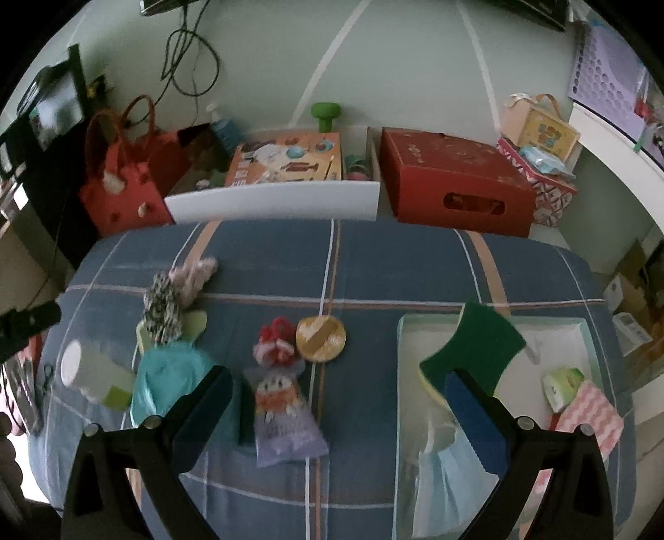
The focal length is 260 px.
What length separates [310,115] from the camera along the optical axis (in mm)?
541

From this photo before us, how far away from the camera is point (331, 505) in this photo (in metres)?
0.170

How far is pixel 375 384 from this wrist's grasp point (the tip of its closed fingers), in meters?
0.127

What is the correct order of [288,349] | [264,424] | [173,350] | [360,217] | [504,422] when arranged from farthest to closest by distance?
1. [360,217]
2. [288,349]
3. [264,424]
4. [173,350]
5. [504,422]

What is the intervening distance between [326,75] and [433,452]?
0.719m

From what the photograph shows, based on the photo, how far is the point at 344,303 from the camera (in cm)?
29.3

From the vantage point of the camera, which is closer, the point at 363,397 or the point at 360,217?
the point at 363,397

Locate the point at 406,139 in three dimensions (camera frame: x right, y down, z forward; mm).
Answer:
(162, -349, 491)

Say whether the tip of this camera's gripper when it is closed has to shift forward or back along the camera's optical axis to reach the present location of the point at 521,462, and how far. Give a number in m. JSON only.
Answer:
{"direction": "back", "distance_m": 0.084}

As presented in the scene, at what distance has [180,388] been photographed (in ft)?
0.499

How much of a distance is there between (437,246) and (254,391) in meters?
0.307

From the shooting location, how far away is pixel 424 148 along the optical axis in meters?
0.466

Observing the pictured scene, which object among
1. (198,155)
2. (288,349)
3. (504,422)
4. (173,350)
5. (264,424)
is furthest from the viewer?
(198,155)

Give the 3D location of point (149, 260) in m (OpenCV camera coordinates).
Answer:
(-0.311, -0.054, 0.340)

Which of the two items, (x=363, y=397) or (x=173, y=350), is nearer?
(x=173, y=350)

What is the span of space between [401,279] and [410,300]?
0.104 ft

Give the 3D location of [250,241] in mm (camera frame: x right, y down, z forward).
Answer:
(-125, -75, 356)

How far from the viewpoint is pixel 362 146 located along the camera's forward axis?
0.583m

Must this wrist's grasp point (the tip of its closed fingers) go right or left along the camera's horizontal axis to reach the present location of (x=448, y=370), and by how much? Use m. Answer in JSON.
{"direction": "right", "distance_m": 0.093}

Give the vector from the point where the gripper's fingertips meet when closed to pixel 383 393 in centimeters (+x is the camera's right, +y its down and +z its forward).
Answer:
(4.5, 6.1, 10.3)

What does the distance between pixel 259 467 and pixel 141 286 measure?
308 millimetres

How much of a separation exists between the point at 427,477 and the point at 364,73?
73.3cm

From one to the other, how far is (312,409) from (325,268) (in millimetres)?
173

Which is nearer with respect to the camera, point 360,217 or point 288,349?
point 288,349

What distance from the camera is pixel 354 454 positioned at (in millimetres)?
199

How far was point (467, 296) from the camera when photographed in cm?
29.6

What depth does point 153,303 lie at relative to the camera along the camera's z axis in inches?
9.50
